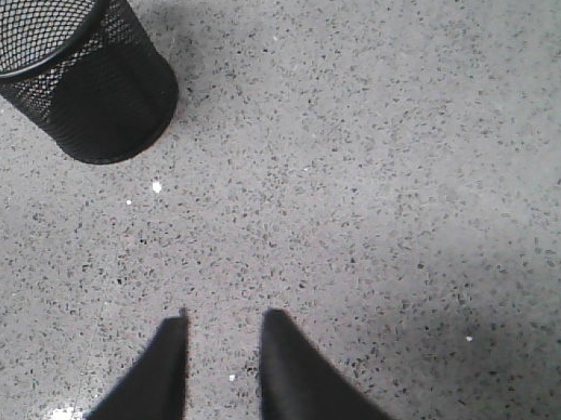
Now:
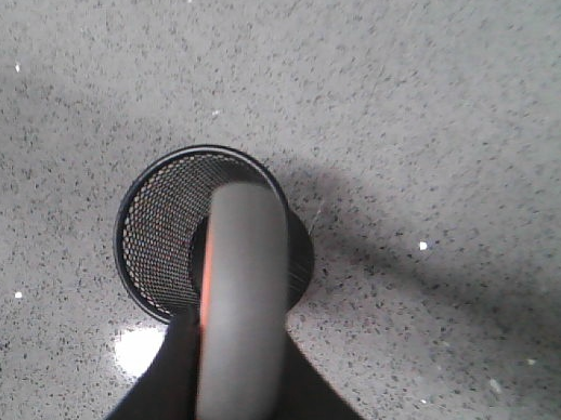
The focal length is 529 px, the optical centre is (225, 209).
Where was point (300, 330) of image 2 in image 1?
[176, 149]
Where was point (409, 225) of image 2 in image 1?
[261, 26]
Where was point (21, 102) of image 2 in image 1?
out of view
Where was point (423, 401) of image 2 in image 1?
[308, 169]
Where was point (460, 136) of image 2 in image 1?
out of view
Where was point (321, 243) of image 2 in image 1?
[181, 67]
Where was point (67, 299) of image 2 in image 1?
out of view
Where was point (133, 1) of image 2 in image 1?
out of view
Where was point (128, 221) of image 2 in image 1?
out of view
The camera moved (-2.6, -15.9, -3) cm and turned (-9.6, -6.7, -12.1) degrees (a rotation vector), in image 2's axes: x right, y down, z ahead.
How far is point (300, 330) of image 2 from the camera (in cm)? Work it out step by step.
Same point in image 1: (176, 149)
Lens distortion: small
Corrected for the turn = (176, 149) rotated by (9.6, 6.7, 12.1) degrees = (261, 55)
Parallax in y = 55 − 330 = -275 px
Pixels from centre = 55 − 209 = -154 px
Depth = (focal length × move down − pixels from centre × move ahead) ÷ parallax = (529 × (-15.9) − (-154) × (-3)) ÷ (-275) = (-8411.1 − 462) ÷ (-275) = -8873.1 ÷ (-275) = 32.3 cm
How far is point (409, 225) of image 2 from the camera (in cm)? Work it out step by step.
Same point in image 1: (261, 26)
Lens distortion: small
Corrected for the turn = (261, 26) rotated by (9.6, 6.7, 12.1) degrees = (380, -65)
Parallax in y = -65 − 225 = -290 px
Pixels from centre = -65 − 209 = -274 px
Depth = (focal length × move down − pixels from centre × move ahead) ÷ parallax = (529 × (-15.9) − (-274) × (-3)) ÷ (-290) = (-8411.1 − 822) ÷ (-290) = -9233.1 ÷ (-290) = 31.8 cm
